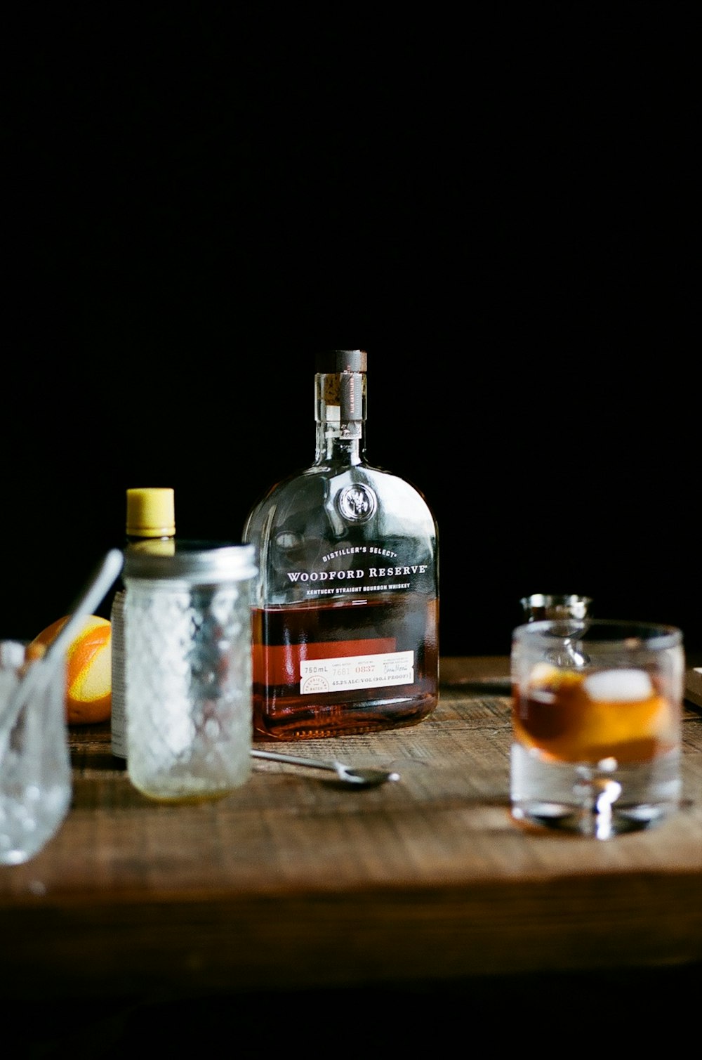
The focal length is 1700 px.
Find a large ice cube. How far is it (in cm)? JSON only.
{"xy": [618, 686], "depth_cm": 85.8}
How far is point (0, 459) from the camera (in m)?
1.279
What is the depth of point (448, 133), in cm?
129.0
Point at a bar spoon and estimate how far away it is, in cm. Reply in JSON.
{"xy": [335, 768], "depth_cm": 93.6}
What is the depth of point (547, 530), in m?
1.365
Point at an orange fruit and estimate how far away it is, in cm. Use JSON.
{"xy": [83, 669], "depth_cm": 104.5}
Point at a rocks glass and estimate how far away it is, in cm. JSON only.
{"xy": [595, 724], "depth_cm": 85.1}
